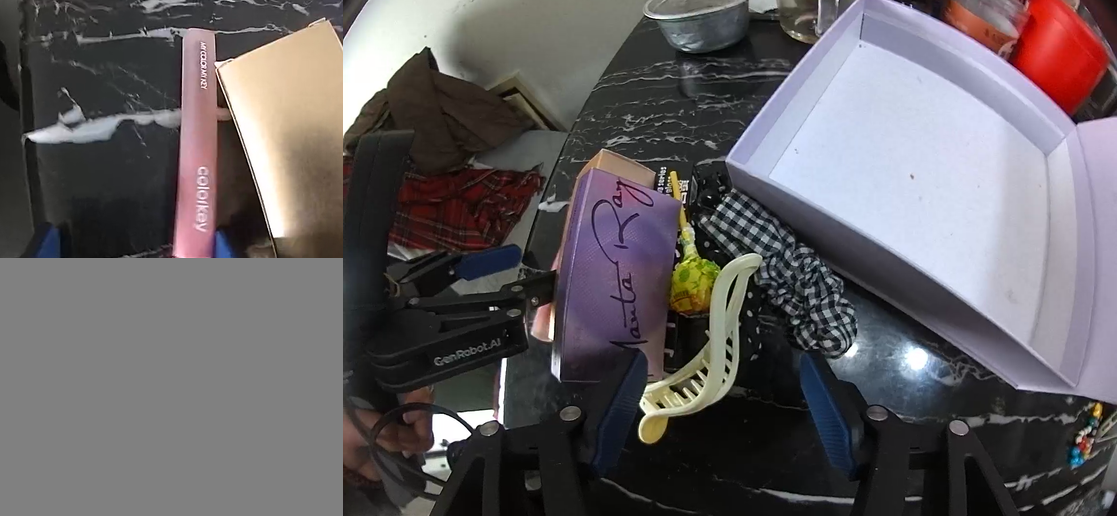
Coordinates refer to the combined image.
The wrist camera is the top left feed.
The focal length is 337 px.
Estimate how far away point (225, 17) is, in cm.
15.1
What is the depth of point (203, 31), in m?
0.14
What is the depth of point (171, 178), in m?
0.13
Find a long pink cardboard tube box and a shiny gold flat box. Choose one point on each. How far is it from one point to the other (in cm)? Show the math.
Long pink cardboard tube box: pixel (192, 199), depth ≈ 12.1 cm
Shiny gold flat box: pixel (314, 167), depth ≈ 8.9 cm
Offset across the image ≈ 3.5 cm
Depth offset = 12.1 − 8.9 = 3.2 cm
Total distance = √(offset across the image² + depth offset²) = √(3.5² + 3.2²) = 4.7 cm
